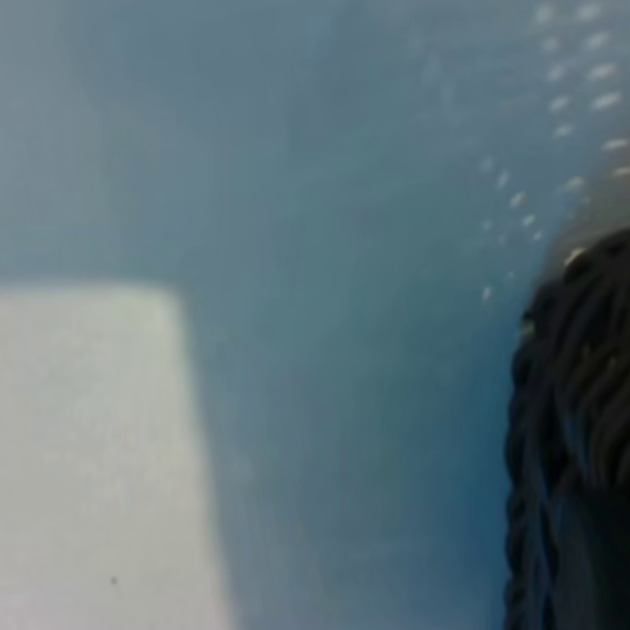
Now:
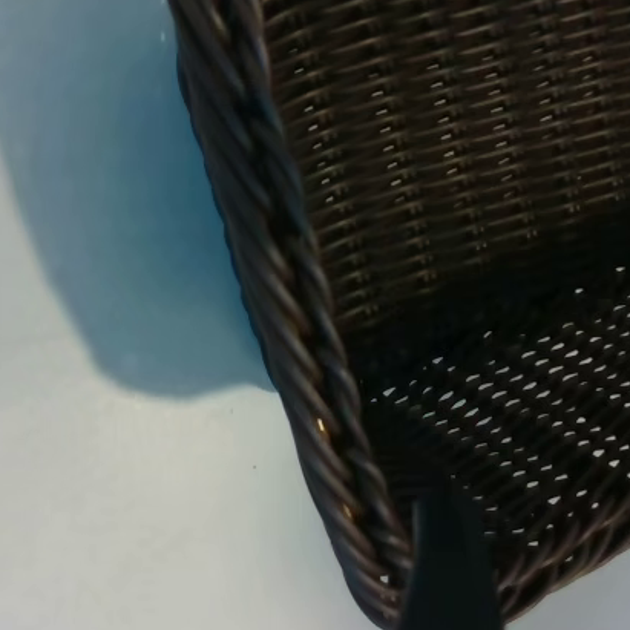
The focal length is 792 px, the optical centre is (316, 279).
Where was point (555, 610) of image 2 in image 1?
out of view
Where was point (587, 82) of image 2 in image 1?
out of view
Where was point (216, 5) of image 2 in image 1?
moved
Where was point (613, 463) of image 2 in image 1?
out of view
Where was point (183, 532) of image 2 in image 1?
out of view
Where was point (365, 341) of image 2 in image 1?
out of view
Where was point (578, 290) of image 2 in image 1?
out of view
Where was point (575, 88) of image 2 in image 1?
out of view
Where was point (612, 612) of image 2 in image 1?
out of view
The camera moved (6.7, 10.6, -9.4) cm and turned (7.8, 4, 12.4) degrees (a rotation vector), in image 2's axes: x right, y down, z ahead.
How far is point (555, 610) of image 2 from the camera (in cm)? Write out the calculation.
Same point in image 1: out of view, so can't triangulate
Estimated depth ≈ 34.6 cm
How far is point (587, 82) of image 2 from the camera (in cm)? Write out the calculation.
Same point in image 1: out of view, so can't triangulate
Estimated depth ≈ 25.6 cm
